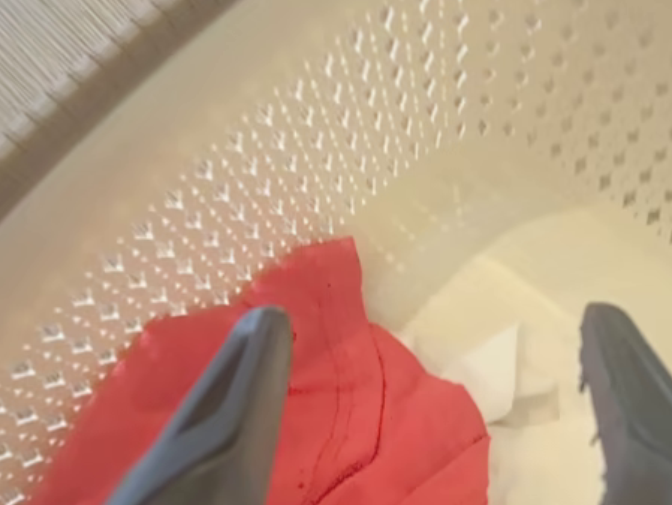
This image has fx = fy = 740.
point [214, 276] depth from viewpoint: 26.0 centimeters
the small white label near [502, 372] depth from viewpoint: 29.4 centimeters
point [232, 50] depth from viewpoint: 20.4 centimeters
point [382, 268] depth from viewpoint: 30.6 centimeters
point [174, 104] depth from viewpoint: 20.3 centimeters
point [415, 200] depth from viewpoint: 30.3 centimeters
